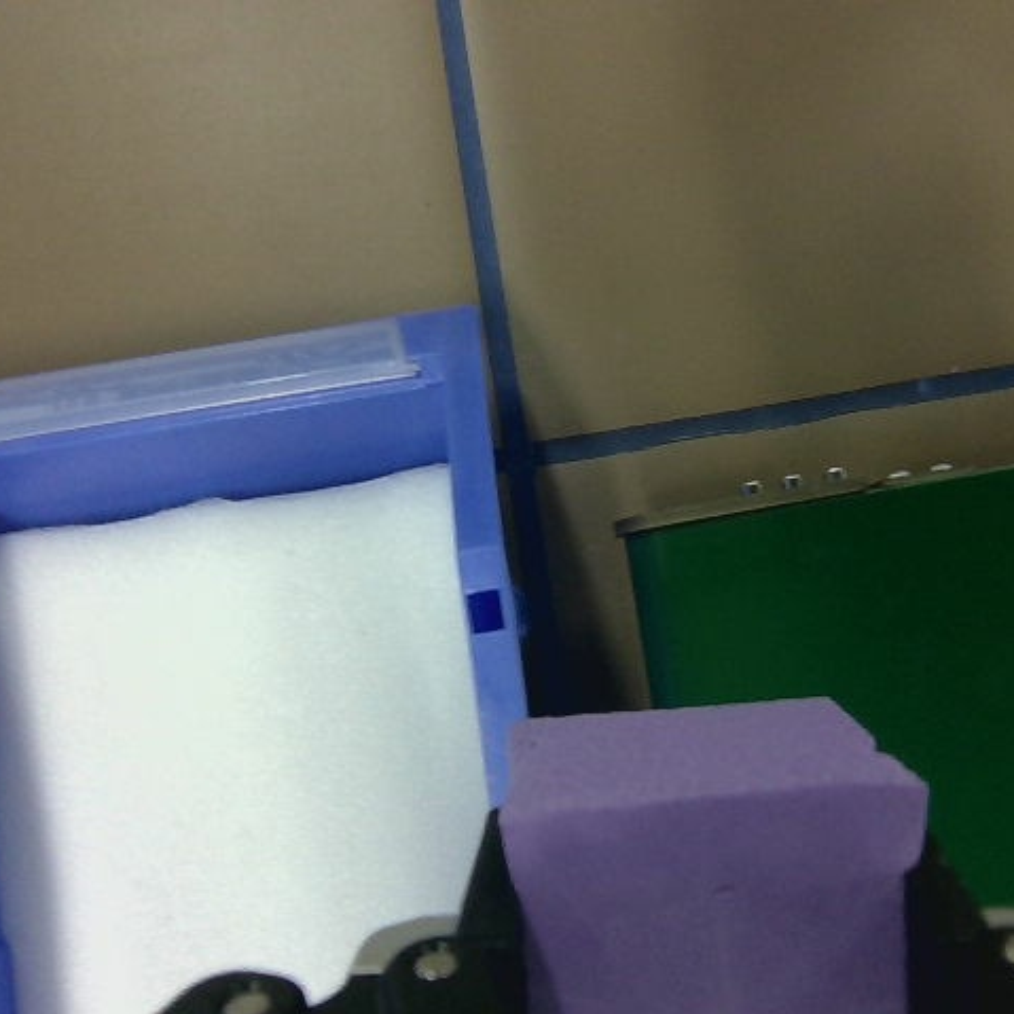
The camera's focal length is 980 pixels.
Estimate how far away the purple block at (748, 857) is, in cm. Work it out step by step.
Actual size ≈ 5.5 cm
Edges: (507, 857), (917, 857)
Size in the image = 917 - 507 = 410 px
Depth = focal length · actual size / size in the image = 980 · 5.5 / 410 = 13.1 cm
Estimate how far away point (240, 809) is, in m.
0.333
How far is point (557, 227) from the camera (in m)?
0.393
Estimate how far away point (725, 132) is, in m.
0.401
